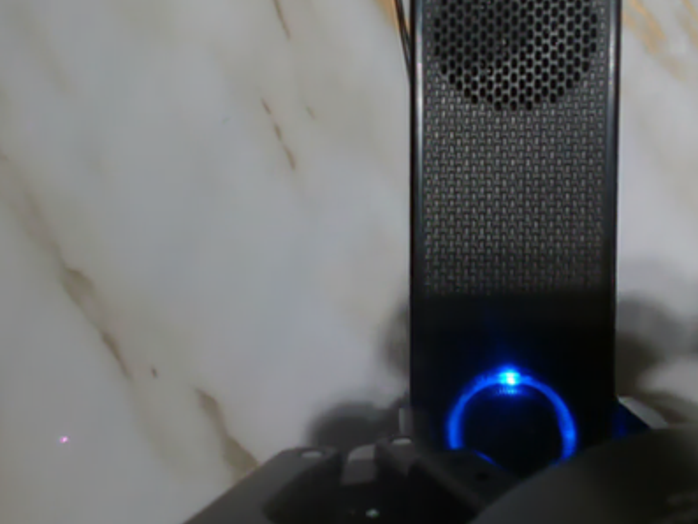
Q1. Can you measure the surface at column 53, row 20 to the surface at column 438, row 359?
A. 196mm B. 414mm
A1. A.

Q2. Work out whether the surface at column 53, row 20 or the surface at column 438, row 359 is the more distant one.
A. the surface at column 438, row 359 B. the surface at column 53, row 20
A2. B.

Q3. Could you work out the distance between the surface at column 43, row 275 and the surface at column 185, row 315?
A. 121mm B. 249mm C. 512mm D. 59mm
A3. D.

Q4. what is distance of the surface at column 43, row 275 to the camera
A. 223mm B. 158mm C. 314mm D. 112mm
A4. C.

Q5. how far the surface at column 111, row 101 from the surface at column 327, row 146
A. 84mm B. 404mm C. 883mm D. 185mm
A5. A.

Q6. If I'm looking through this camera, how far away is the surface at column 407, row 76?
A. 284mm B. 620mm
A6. A.

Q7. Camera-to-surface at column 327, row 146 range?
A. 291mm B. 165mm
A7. A.

